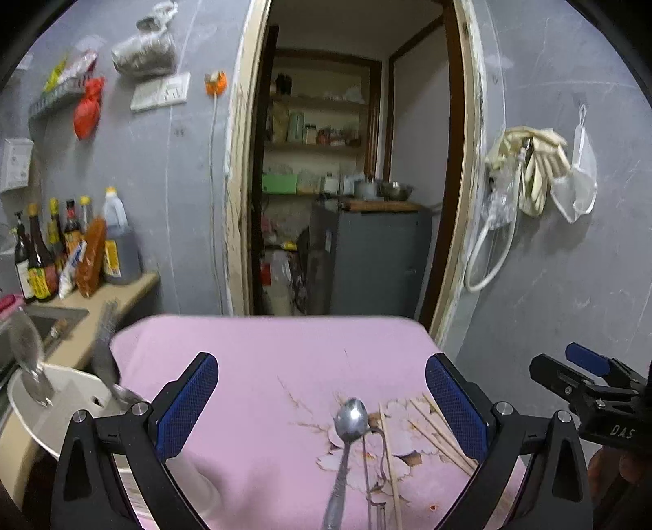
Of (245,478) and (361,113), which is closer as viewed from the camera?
(245,478)

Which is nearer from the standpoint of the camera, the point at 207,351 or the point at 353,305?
the point at 207,351

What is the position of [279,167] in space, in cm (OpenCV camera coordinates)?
(-32.9, -89.7, 177.2)

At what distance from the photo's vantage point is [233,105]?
1.577ft

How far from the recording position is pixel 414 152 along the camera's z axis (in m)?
1.249

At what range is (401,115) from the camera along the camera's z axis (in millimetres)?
1334

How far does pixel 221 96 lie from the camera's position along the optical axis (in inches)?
18.00

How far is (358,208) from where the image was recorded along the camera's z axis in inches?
40.88

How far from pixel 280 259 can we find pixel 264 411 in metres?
1.423

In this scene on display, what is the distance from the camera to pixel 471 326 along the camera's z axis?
84.1 cm

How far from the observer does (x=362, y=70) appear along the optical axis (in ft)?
4.738

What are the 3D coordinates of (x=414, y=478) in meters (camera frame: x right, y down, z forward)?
(0.094, 0.198, 0.187)

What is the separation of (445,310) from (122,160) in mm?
1150

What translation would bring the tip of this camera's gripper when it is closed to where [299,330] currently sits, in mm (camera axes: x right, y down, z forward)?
(-36, 39, 268)

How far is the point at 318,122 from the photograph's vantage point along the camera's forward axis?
1678 millimetres

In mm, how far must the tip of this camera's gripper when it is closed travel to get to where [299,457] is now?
169

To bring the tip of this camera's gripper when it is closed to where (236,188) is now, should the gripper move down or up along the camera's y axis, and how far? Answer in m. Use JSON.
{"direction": "up", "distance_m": 0.277}

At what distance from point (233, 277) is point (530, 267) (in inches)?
34.71

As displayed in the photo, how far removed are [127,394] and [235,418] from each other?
17.6cm

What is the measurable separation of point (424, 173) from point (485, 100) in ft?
2.091

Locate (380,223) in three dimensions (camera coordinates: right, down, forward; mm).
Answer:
(254, -263, 1051)

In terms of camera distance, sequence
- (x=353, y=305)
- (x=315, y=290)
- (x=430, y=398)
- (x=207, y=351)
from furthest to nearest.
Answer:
(x=315, y=290) → (x=353, y=305) → (x=207, y=351) → (x=430, y=398)

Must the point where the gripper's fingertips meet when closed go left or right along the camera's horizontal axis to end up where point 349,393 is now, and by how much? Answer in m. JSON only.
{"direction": "right", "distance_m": 0.036}

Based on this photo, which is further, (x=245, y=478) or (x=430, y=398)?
(x=430, y=398)

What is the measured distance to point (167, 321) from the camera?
0.334 m

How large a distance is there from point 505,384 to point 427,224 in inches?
31.64

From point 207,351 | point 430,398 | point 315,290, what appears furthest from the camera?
point 315,290
